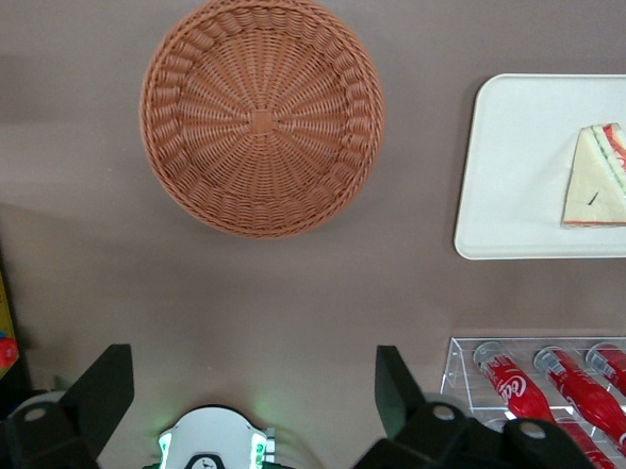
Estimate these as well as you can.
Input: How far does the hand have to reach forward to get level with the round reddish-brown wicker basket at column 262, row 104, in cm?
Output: 39.5
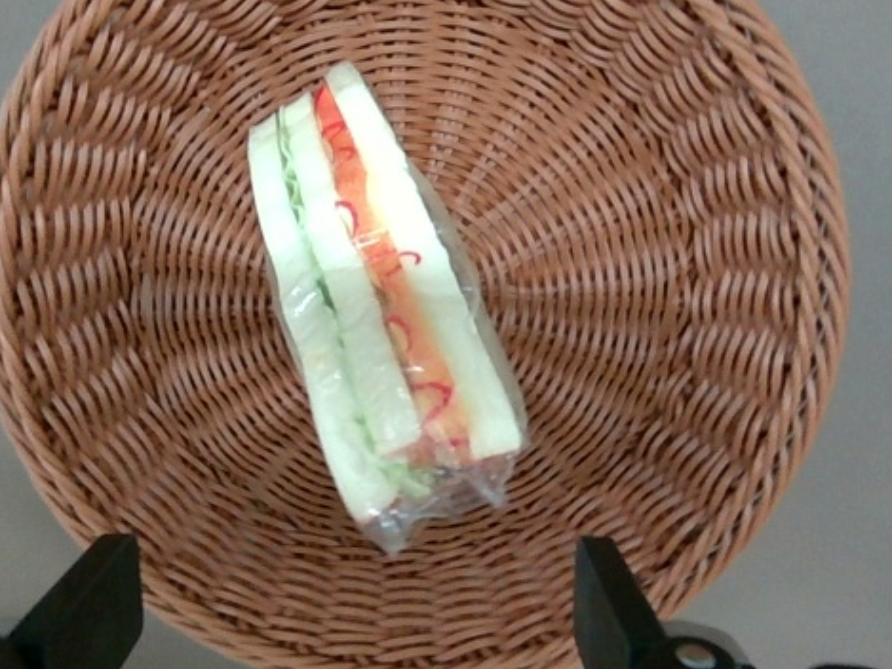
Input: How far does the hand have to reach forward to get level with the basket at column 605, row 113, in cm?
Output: 12.9
